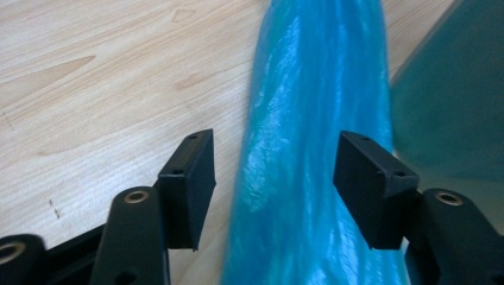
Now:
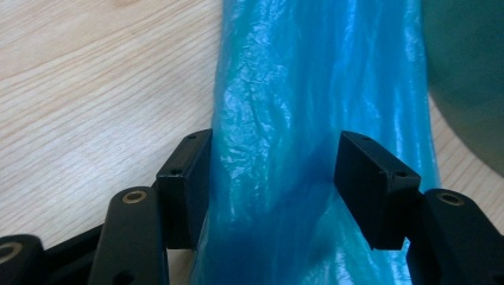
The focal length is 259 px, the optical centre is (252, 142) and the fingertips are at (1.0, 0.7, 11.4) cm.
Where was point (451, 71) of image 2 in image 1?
[409, 141]
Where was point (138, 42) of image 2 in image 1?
[191, 113]
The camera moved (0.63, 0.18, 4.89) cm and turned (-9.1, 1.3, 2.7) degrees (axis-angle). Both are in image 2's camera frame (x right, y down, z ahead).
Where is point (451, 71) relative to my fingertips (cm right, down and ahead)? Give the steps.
Same point in image 1: (409, 141)
Lens distortion: small
Without the rotation = (409, 141) rotated by (9.1, -1.3, -2.7) degrees = (402, 92)
Shift in x = 402 - 451 = -49 px
Pixels from centre = 402 - 252 = 150 px
Depth = (focal length * move right - pixels from centre * move ahead) / shift = (259 * 0.63 - 150 * 4.89) / (-49) = (163.17 - 733.5) / (-49) = -570.33 / (-49) = 11.6 cm
Right of the camera = (x - centre x) * depth / focal length = (451 - 252) * 11.6 / 259 = 8.9 cm
Down from the camera = (y - centre y) * depth / focal length = (71 - 142) * 11.6 / 259 = -3.2 cm
Offset = (right, down, depth) - fingertips = (8.9, -3.2, 11.6) - (1.0, 0.7, 11.4) = (7.9, -3.9, 0.2) cm
Between the fingers? no
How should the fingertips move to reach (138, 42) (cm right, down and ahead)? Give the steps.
Same point in image 1: (191, 113)
Lens distortion: small
Without the rotation = (191, 113) rotated by (9.1, -1.3, -2.7) degrees = (180, 73)
Shift in x = 180 - 138 = 42 px
Pixels from centre = 180 - 252 = -72 px
Depth = (focal length * move right - pixels from centre * move ahead) / shift = (259 * 0.63 - (-72) * 4.89) / 42 = (163.17 - (-352.08)) / 42 = 515.25 / 42 = 12.3 cm
Right of the camera = (x - centre x) * depth / focal length = (138 - 252) * 12.3 / 259 = -5.4 cm
Down from the camera = (y - centre y) * depth / focal length = (42 - 142) * 12.3 / 259 = -4.7 cm
Offset = (right, down, depth) - fingertips = (-5.4, -4.7, 12.3) - (1.0, 0.7, 11.4) = (-6.4, -5.4, 0.9) cm
Between the fingers? no
